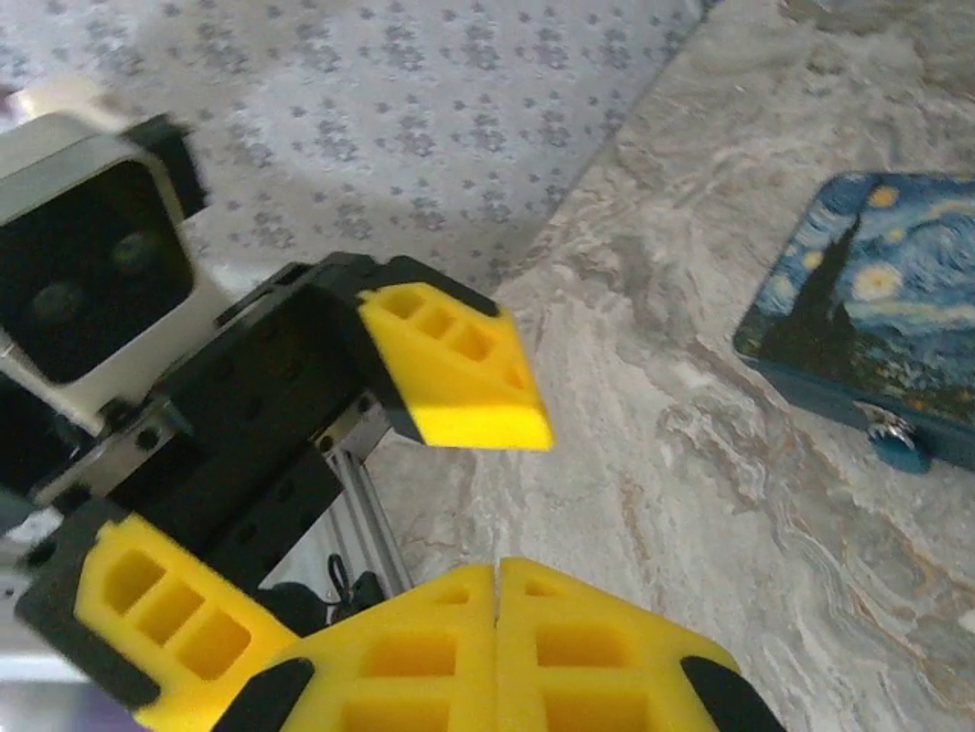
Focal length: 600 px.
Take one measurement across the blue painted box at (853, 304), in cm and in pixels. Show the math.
Actual size ≈ 14.6 cm
Endpoints: (853, 174), (853, 426)
Apparent size = 426 - 174 = 252 px
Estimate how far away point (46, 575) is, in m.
0.12
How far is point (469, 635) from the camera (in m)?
0.07
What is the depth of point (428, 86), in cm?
63.7
